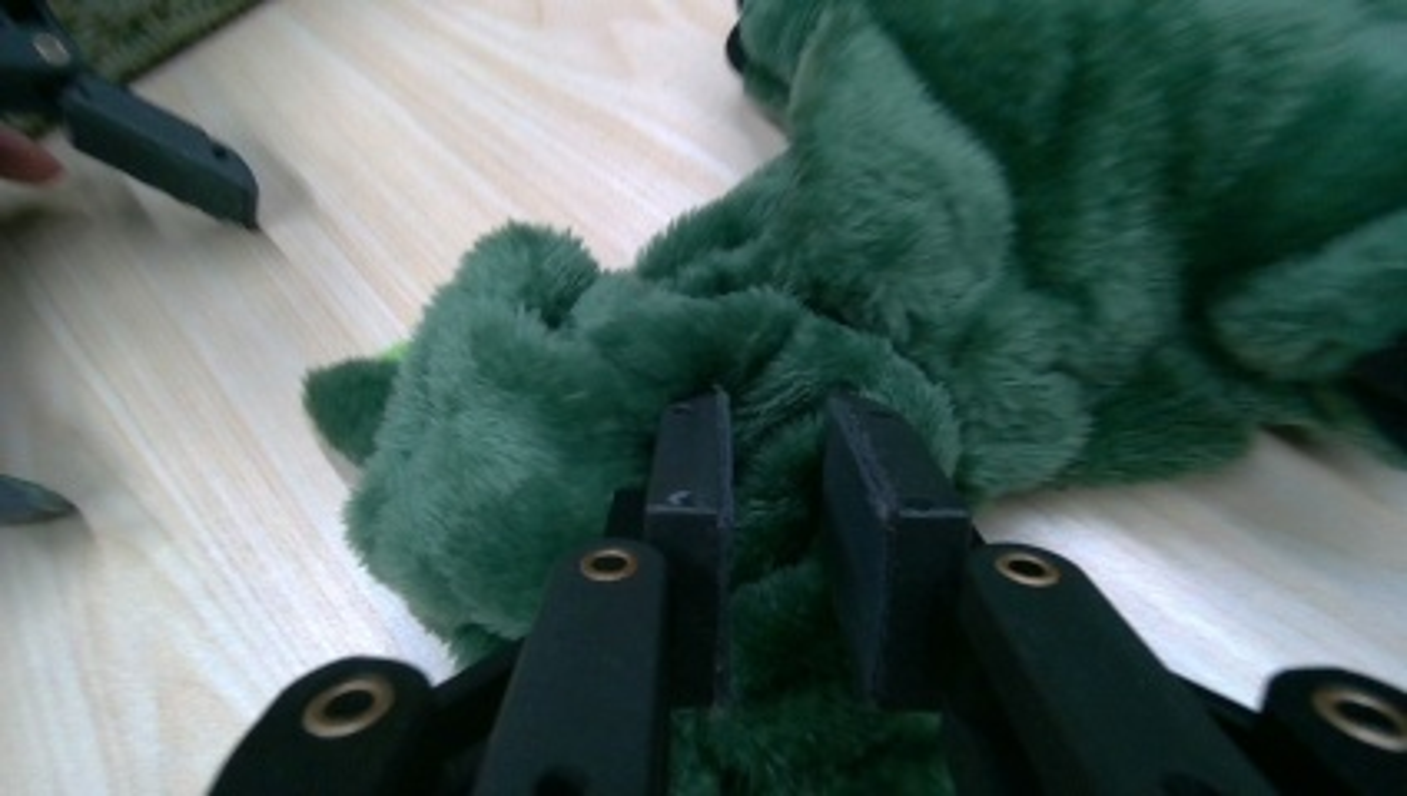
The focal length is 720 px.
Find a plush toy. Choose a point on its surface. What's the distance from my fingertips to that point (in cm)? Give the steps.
Where the fingertips would meet: at (759, 439), depth ~ 11.2 cm
Plush toy: at (1063, 240), depth ~ 11.0 cm
Ahead = object depth - fingertip depth = 11.0 - 11.2 = -0.2 cm
Right of the fingertips ~ 4.6 cm
Down from the fingertips ~ -3.1 cm
Total distance = sqrt(ahead**2 + right**2 + down**2) = sqrt((-0.2)**2 + 4.6**2 + (-3.1)**2) = 5.6 cm
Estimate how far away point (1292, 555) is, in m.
0.119
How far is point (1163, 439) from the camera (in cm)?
12.0
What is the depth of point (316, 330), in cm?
17.4
